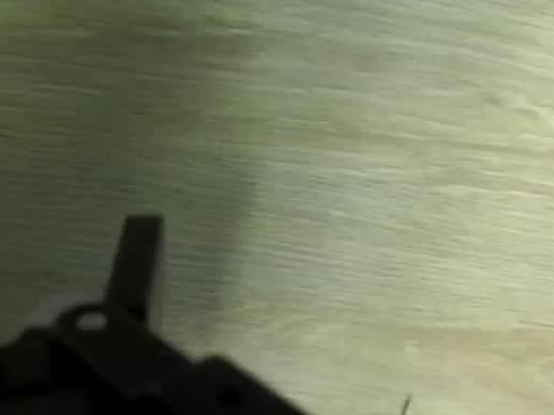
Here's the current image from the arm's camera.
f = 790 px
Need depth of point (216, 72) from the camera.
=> Close to 272 millimeters.
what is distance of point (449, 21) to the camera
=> The camera is 282 millimeters from point (449, 21).
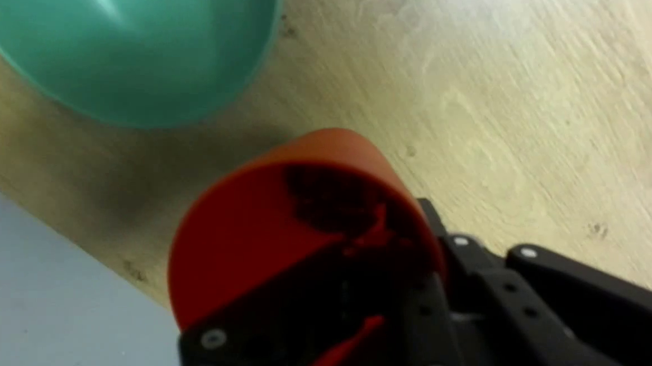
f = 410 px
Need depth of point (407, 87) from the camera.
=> Close to 282 millimeters.
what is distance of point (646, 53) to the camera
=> The camera is 275 millimeters from point (646, 53).
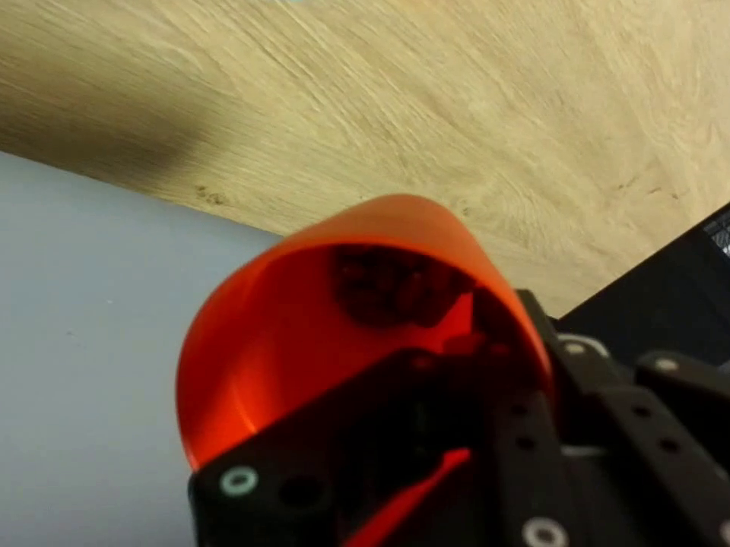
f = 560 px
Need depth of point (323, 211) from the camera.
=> Close to 416 millimeters.
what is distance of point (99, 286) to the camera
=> The camera is 360 millimeters from point (99, 286).
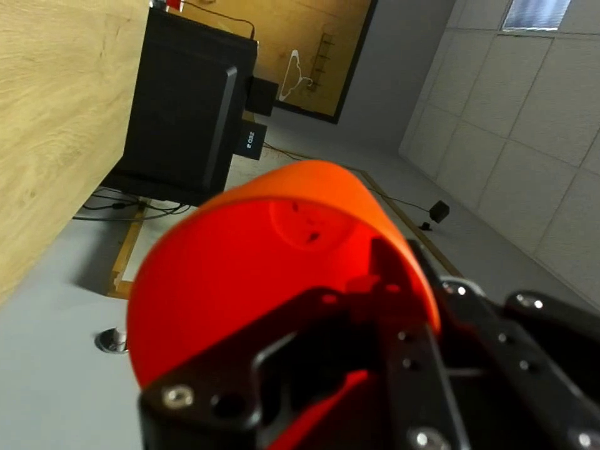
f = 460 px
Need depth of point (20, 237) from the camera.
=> Close to 410 millimeters.
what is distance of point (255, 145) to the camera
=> The camera is 1243 millimeters from point (255, 145).
